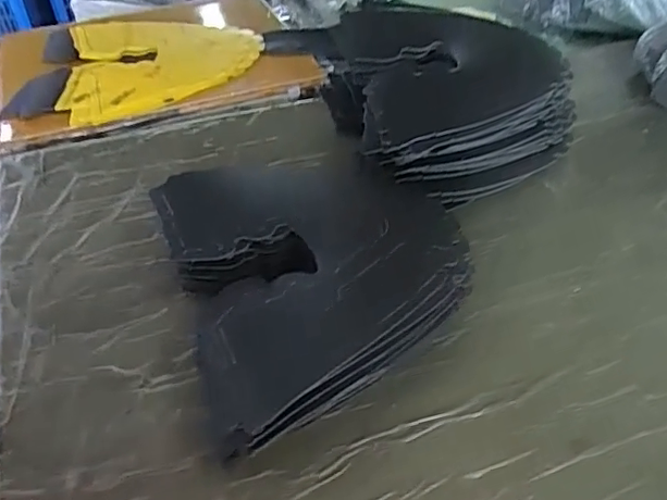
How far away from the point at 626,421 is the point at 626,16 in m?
0.656

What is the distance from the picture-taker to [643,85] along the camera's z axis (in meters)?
0.780

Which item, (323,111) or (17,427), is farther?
(323,111)

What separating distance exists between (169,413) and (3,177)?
351 millimetres

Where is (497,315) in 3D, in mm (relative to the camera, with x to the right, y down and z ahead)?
(138, 55, 511)

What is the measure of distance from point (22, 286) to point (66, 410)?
0.138 metres

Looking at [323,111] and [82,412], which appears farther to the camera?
[323,111]

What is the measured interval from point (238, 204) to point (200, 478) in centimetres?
21.3

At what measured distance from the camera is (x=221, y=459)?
422 millimetres

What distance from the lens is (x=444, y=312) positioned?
0.451 meters

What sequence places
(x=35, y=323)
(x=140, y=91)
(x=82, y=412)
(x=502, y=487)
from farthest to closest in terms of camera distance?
1. (x=140, y=91)
2. (x=35, y=323)
3. (x=82, y=412)
4. (x=502, y=487)

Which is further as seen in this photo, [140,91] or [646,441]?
[140,91]

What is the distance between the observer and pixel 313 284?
0.448m

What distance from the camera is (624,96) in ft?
2.540

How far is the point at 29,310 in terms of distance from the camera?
0.514 m

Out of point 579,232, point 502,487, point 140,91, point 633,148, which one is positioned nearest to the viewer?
point 502,487

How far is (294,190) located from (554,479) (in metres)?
0.301

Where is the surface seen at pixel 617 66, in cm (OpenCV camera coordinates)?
(38.4, -24.8, 81.5)

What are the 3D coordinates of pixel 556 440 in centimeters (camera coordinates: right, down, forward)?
(15.8, 13.5, 42.9)

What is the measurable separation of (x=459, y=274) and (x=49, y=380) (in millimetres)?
313

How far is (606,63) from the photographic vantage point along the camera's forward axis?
82.6 cm

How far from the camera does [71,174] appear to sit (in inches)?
25.60

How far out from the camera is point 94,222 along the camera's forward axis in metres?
0.596
